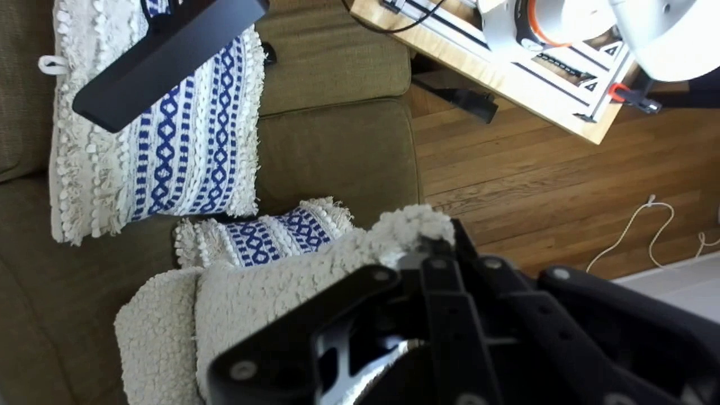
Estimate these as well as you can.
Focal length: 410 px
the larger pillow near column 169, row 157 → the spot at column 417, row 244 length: 76.5 cm
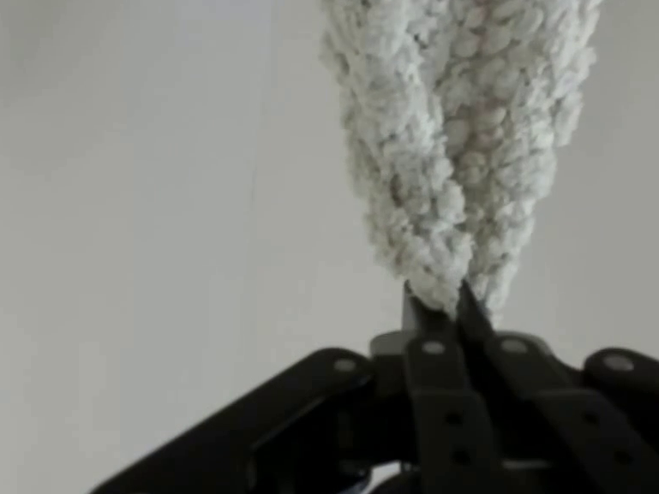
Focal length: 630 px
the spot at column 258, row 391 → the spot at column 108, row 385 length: 45.1 cm
